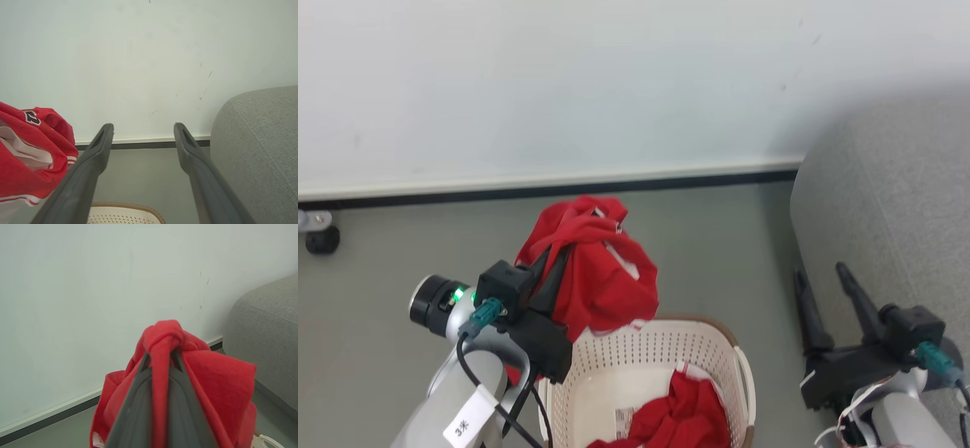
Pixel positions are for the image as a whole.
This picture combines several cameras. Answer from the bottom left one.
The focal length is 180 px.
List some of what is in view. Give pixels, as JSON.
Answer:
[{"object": "red fabric", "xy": [218, 382]}]

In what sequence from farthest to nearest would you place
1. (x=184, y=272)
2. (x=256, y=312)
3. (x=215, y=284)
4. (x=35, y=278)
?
1. (x=215, y=284)
2. (x=184, y=272)
3. (x=256, y=312)
4. (x=35, y=278)

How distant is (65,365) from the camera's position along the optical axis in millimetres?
580

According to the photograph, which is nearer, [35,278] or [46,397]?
[35,278]

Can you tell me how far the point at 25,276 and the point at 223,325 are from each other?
2.362 ft

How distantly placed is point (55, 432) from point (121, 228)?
66.7 centimetres

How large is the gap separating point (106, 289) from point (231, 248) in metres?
0.459

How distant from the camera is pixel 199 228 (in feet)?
1.771

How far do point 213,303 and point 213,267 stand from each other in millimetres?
141

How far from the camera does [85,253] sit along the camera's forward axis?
1.512ft

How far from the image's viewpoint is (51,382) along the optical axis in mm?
585

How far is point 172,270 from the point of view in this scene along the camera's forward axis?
57.2cm

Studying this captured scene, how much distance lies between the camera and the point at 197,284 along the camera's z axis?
63.0 centimetres

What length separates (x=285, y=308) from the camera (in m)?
0.450

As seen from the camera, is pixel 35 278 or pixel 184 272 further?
pixel 184 272

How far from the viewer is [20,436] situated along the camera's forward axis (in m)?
0.601

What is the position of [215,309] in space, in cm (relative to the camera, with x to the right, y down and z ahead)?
(27.5, -10.8, 72.0)

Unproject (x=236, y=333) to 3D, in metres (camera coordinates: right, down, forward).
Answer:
(0.287, -0.008, 0.568)
